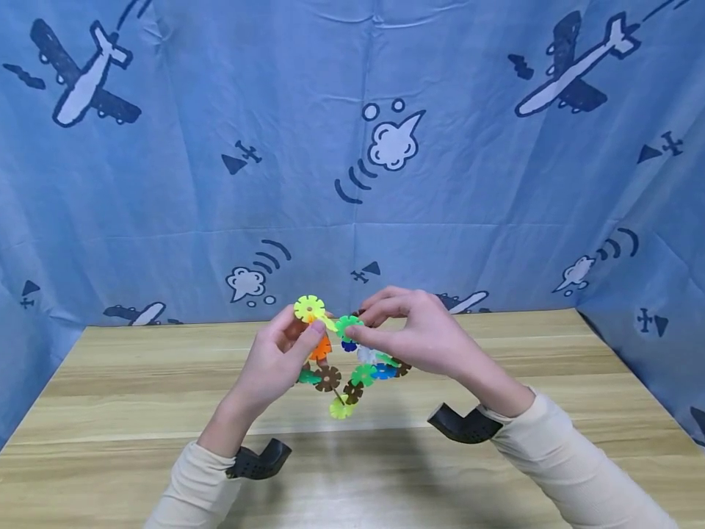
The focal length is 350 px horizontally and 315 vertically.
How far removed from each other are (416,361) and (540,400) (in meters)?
0.105

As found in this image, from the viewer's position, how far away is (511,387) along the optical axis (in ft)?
0.995

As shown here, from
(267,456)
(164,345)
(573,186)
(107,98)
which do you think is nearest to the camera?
(267,456)

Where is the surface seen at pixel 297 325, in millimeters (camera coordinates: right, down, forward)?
(-63, 76, 391)

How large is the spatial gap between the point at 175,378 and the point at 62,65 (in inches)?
20.67

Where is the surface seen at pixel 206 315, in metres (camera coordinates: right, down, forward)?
(-0.292, 0.112, 0.680)

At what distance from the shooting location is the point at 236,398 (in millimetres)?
332

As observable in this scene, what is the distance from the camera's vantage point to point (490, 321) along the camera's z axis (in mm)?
721

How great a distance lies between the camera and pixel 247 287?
648mm

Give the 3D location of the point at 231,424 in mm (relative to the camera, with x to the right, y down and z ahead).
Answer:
(-116, 170, 328)

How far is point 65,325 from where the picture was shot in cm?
66.4

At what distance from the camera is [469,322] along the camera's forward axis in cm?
71.8

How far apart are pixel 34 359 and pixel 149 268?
266mm

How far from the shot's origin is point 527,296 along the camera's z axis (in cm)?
72.2

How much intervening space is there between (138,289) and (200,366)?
0.195 m

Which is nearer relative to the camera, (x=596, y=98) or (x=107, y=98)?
(x=107, y=98)

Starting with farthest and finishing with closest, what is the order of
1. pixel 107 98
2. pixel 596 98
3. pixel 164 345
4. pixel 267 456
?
pixel 164 345 → pixel 596 98 → pixel 107 98 → pixel 267 456

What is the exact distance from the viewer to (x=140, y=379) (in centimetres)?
57.3

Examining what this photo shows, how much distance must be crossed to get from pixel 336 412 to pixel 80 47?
0.563 metres

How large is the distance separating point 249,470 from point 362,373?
15.7cm

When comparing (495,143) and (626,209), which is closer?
(495,143)

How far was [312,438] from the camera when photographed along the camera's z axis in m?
0.514

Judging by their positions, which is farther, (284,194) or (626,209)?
(626,209)
